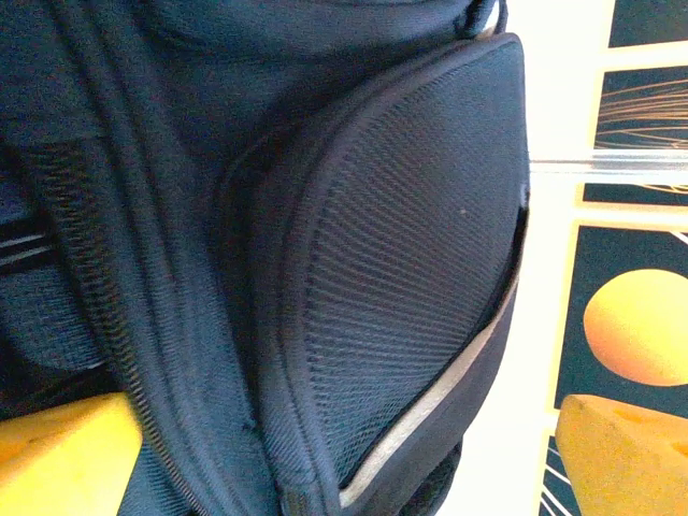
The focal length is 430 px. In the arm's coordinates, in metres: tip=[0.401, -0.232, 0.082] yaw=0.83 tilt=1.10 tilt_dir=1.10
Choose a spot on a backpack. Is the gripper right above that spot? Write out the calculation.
Backpack: at (297, 381)
Where the gripper would land: (304, 402)
Error right in the image ~ -0.002 m
Error up in the image ~ 0.006 m
Image right, in the arm's axes = (cos(yaw), sin(yaw)) = (cos(0.83), sin(0.83)) = (0.675, 0.738)
Image up, in the arm's axes = (-sin(yaw), cos(yaw)) = (-0.738, 0.675)
Move = error right * image right + error up * image up = -0.002 * (0.675, 0.738) + 0.006 * (-0.738, 0.675) = (-0.006, 0.003) m
Target = tip + move = (0.401, -0.232) + (-0.006, 0.003) = (0.395, -0.229) m
Distance to move = sqrt((-0.006)**2 + 0.003**2) = 0.007 m
Lined up (within 0.02 m)? 0.007 < 0.02, so yes
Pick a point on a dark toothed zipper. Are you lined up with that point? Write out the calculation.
Dark toothed zipper: at (56, 171)
Where the gripper would land: (304, 402)
Error right in the image ~ -0.032 m
Error up in the image ~ 0.053 m
Image right, in the arm's axes = (cos(yaw), sin(yaw)) = (cos(0.83), sin(0.83)) = (0.675, 0.738)
Image up, in the arm's axes = (-sin(yaw), cos(yaw)) = (-0.738, 0.675)
Move = error right * image right + error up * image up = -0.032 * (0.675, 0.738) + 0.053 * (-0.738, 0.675) = (-0.061, 0.012) m
Target = tip + move = (0.401, -0.232) + (-0.061, 0.012) = (0.340, -0.220) m
Distance to move = sqrt((-0.061)**2 + 0.012**2) = 0.062 m
Lined up (within 0.02 m)? 0.062 >= 0.02, so no
